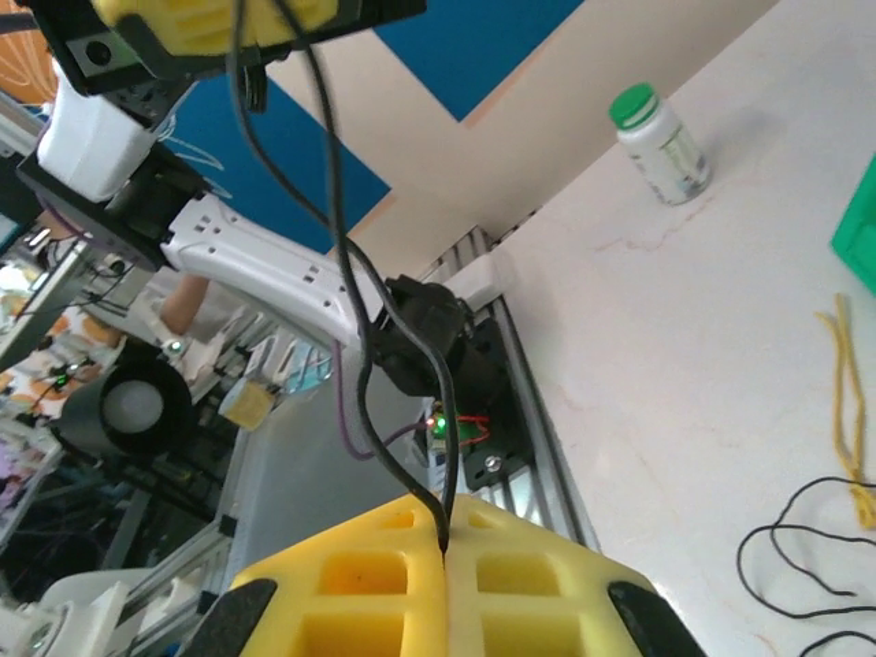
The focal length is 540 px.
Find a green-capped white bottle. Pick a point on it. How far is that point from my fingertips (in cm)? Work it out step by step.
Where the fingertips would meet: pixel (443, 520), depth ≈ 9.4 cm
Green-capped white bottle: pixel (660, 144), depth ≈ 45.1 cm
Ahead = object depth − fingertip depth = 45.1 − 9.4 = 35.7 cm
Right of the fingertips ≈ 18.8 cm
Down from the fingertips ≈ -18.9 cm
Distance = √(ahead² + right² + down²) = √(35.7² + 18.8² + (-18.9)²) = 44.6 cm
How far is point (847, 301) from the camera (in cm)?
33.4
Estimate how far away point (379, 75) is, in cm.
64.3
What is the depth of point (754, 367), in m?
0.354
